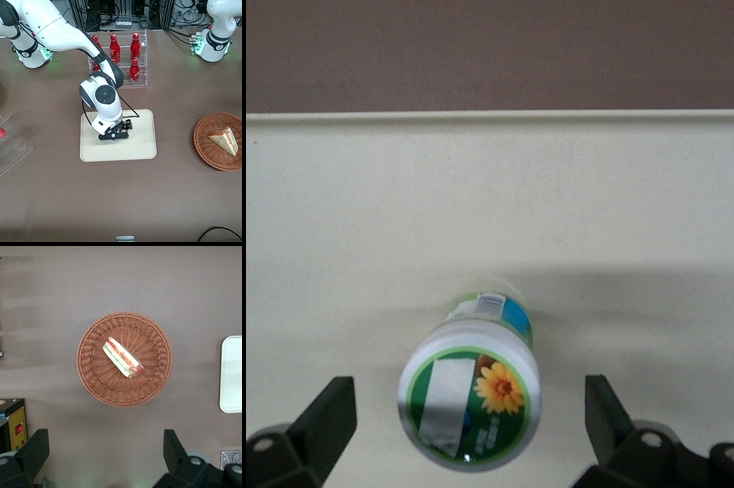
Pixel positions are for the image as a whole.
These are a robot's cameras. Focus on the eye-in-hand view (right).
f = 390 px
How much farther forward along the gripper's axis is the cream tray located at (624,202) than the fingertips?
about 7.0 cm
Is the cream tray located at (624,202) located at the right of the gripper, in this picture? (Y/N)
Y
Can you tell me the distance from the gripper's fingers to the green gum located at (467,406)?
about 1.2 cm
